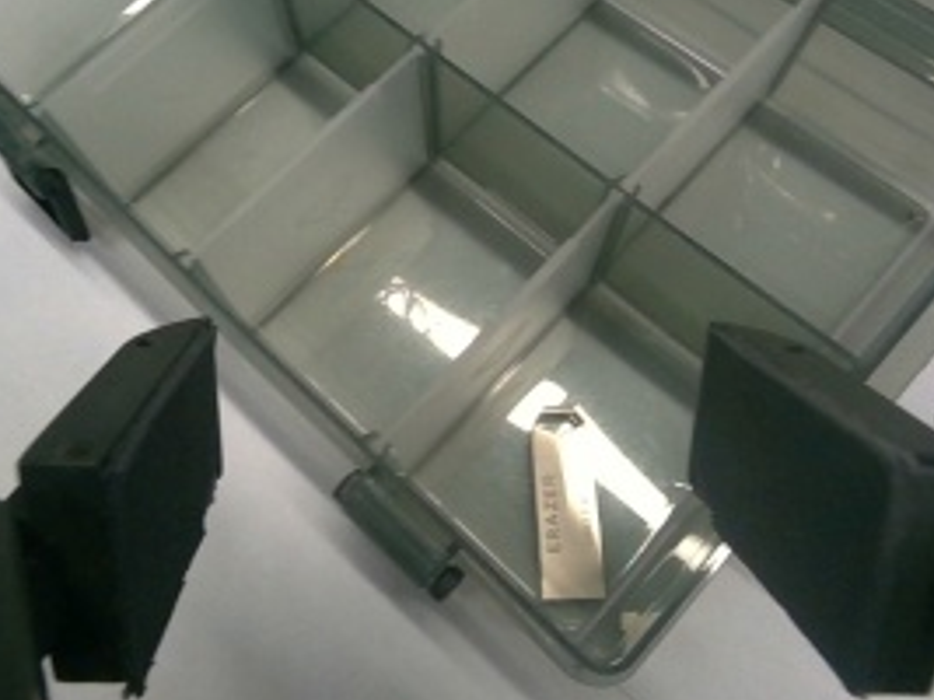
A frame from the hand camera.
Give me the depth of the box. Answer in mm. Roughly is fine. 159
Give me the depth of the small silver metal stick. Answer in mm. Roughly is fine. 153
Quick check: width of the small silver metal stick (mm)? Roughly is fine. 12
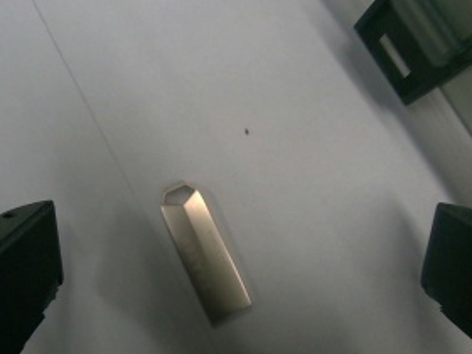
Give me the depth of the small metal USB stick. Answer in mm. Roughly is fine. 104
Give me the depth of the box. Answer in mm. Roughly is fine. 80
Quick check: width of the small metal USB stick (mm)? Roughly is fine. 12
